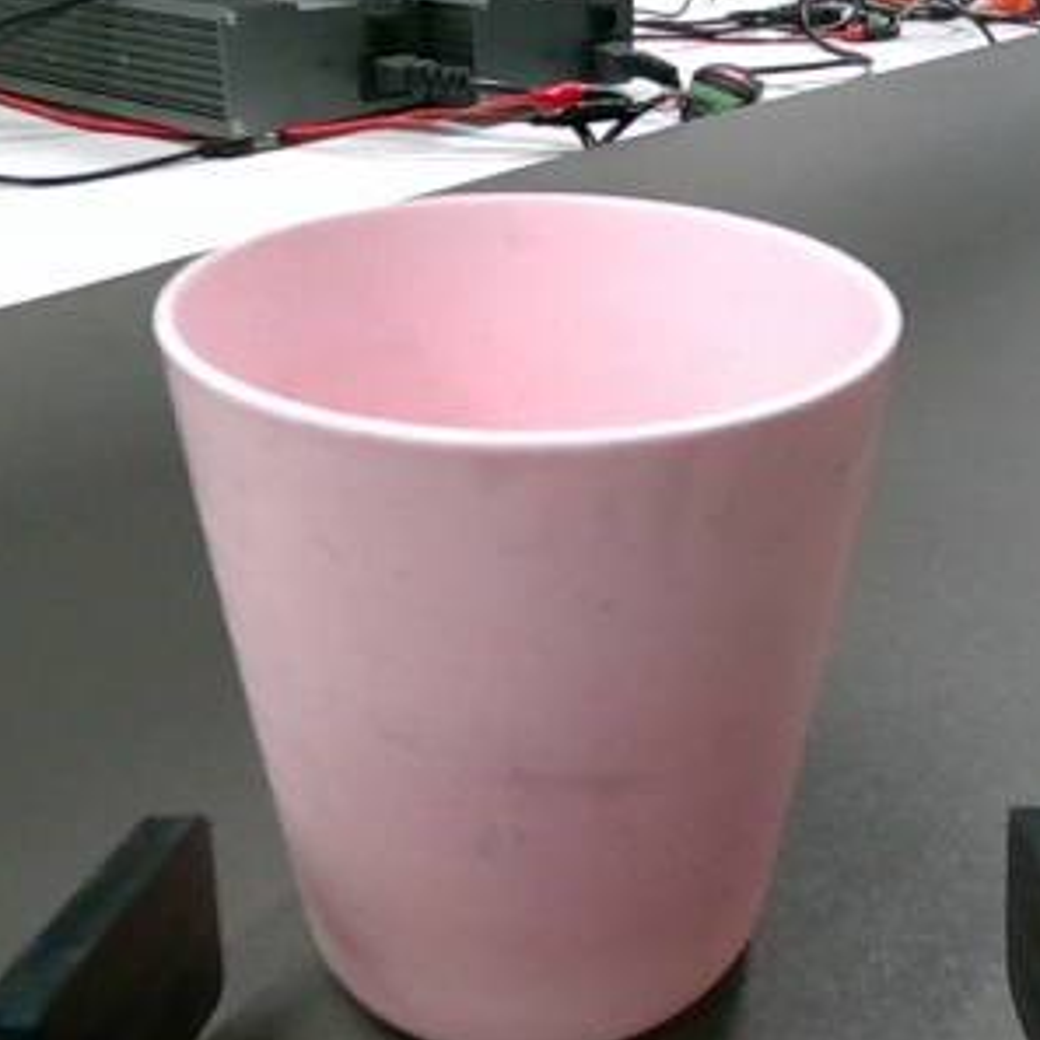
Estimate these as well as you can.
Would the pink cup located at (x=523, y=586) go between two walls 5 inches apart? Answer yes or no. -> yes
How long would the pink cup located at (x=523, y=586) be if I held it up to a ruler? A rough figure will do. -> Maybe 4 inches.
Tell me the distance from the viewpoint to the pink cup located at (x=523, y=586). A rough figure will do. -> Maybe 5 inches.
